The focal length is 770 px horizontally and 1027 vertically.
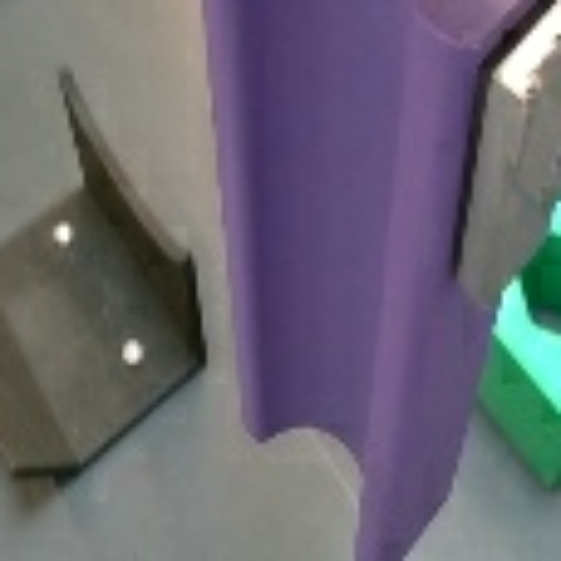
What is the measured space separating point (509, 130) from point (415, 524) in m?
0.12

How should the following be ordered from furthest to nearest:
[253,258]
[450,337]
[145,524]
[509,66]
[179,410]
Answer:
[179,410]
[145,524]
[253,258]
[450,337]
[509,66]

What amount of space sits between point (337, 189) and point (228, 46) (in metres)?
0.04

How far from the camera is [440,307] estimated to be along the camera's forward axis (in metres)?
0.14

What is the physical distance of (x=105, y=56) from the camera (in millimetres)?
524

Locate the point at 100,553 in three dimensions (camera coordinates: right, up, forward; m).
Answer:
(-0.086, -0.098, 0.375)

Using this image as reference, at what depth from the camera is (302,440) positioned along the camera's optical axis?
398 mm

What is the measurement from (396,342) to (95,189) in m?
0.33

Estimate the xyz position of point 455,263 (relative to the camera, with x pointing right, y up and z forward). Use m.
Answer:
(0.030, 0.002, 0.132)

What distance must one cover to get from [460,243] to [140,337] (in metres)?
0.31

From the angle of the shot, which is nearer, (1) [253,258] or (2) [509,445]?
(1) [253,258]

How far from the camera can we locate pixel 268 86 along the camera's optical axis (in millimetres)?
154

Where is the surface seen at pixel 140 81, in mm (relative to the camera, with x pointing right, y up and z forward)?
(-92, 99, 514)

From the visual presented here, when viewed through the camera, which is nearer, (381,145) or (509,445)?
(381,145)

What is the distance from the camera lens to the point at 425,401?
15.8 centimetres

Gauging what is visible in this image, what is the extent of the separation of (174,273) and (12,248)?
0.13 meters

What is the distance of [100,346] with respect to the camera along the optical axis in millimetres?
417

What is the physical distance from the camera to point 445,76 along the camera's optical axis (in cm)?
10.4

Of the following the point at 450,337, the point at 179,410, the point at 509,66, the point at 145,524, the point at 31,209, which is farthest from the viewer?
the point at 31,209

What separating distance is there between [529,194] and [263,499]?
0.29 m

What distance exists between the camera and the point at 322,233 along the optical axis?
0.583 ft

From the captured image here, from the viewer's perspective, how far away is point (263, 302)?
193mm

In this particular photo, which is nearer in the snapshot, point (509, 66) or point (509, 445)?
point (509, 66)
